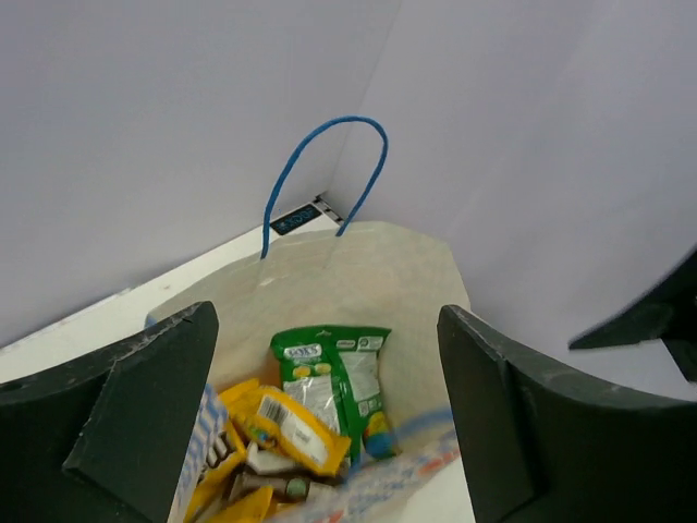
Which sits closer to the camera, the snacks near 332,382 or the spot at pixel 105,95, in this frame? spot at pixel 105,95
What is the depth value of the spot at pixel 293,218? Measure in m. 0.762
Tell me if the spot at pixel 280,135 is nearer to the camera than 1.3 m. Yep.
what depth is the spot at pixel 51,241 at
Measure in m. 0.429
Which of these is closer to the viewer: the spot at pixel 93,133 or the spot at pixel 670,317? spot at pixel 670,317
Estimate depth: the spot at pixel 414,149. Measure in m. 0.691
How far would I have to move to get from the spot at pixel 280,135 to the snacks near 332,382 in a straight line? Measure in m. 0.354
